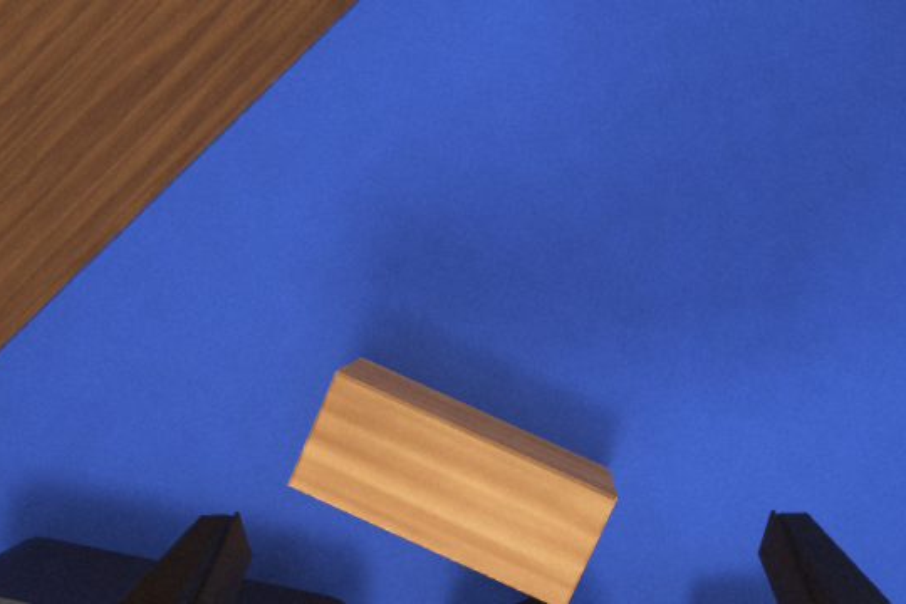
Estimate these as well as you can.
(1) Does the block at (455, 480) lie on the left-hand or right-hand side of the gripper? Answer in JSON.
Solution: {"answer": "left"}
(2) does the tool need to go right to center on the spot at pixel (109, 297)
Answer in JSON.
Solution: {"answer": false}
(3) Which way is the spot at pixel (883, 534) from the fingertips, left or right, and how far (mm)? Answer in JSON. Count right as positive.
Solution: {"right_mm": 119}
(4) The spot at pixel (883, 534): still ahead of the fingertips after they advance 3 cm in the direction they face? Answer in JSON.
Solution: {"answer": true}
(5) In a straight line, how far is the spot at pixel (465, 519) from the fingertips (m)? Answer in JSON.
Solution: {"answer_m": 0.049}
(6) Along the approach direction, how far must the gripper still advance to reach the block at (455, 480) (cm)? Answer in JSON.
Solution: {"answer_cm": 3.8}
